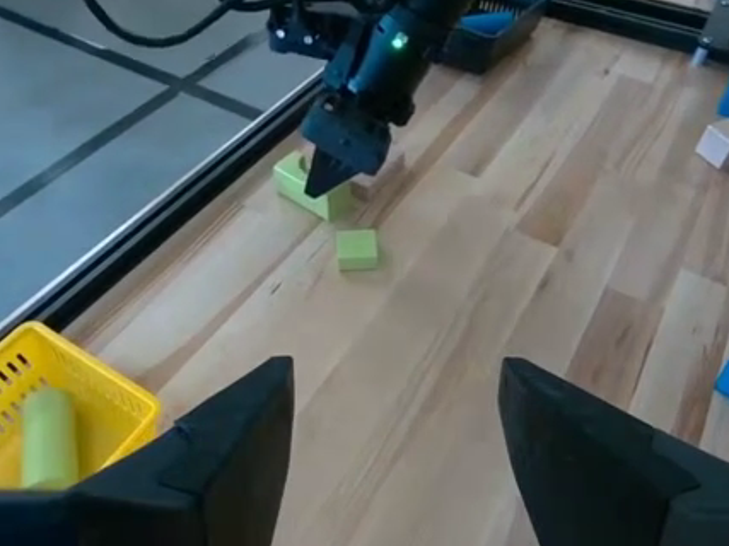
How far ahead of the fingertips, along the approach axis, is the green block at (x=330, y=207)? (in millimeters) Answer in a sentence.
Only counting the approach direction, the green block at (x=330, y=207) is forward of the fingertip plane by 361 mm.
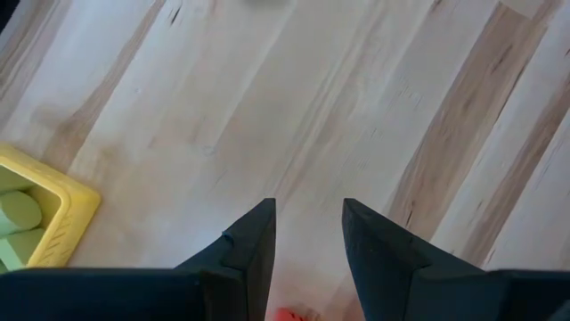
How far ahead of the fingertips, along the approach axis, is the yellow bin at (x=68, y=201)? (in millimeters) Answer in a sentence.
Only counting the approach direction, the yellow bin at (x=68, y=201) is forward of the fingertip plane by 48 mm.
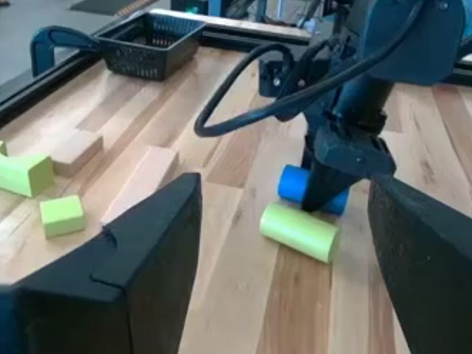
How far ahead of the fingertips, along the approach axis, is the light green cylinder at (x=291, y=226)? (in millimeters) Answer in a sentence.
Only counting the approach direction, the light green cylinder at (x=291, y=226) is forward of the fingertip plane by 223 mm.
